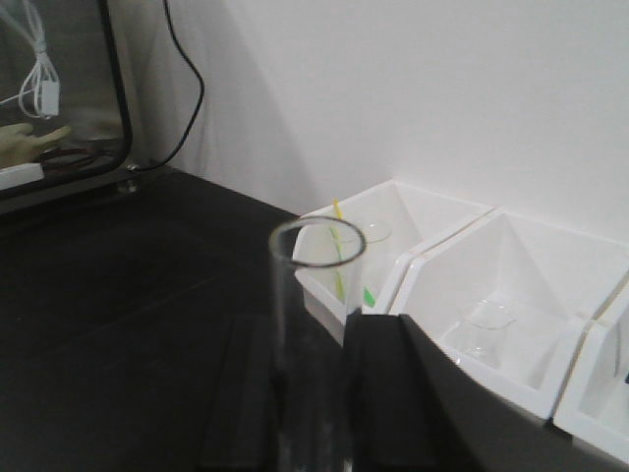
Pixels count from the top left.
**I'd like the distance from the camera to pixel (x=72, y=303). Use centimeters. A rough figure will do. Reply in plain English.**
The estimated depth of pixel (x=72, y=303) from the camera is 65 cm.

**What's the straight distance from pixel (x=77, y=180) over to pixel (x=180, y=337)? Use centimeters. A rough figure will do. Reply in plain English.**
Going straight from pixel (x=77, y=180) to pixel (x=180, y=337) covers 47 cm.

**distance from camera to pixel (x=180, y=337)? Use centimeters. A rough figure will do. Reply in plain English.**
The range from the camera to pixel (x=180, y=337) is 58 cm.

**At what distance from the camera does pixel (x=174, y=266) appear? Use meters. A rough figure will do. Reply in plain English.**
Pixel (x=174, y=266) has a depth from the camera of 0.73 m.

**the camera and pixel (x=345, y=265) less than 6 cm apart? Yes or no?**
no

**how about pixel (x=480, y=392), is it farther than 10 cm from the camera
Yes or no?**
no

